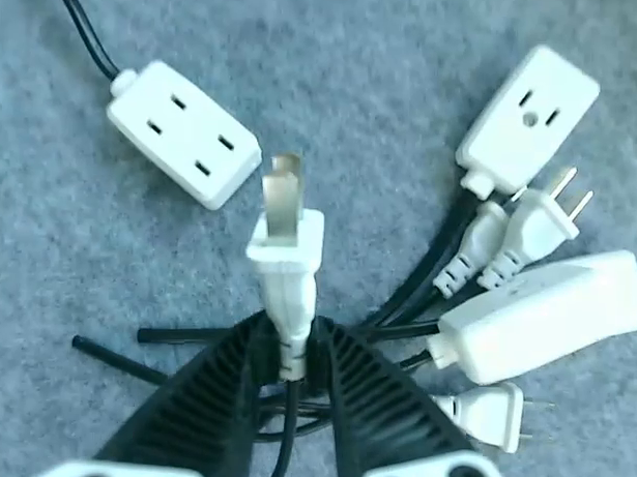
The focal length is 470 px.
The point at (526,267) appears at a camera distance of 182 millimeters.
Looking through the camera, the point at (133,270) is about 173 millimeters away.
The difference in camera distance, the point at (291,463) minus the point at (476,361), is 33 millimeters.
The point at (191,456) lies at roughly 79 millimeters from the camera.
